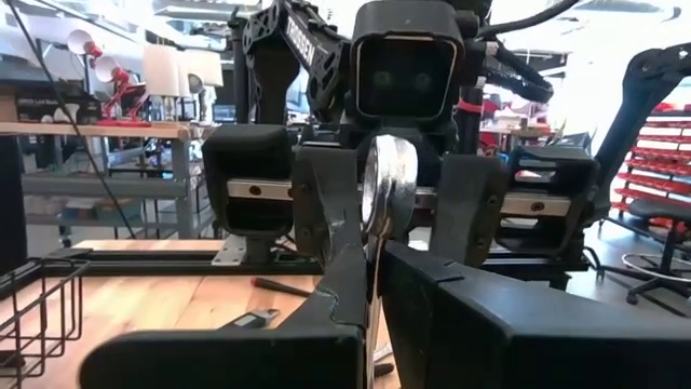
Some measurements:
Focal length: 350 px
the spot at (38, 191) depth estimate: 1.914 m
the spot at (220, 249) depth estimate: 0.674 m
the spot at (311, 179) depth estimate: 0.160 m
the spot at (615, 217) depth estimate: 3.232 m
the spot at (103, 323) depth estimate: 0.466 m
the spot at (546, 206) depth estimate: 0.175 m
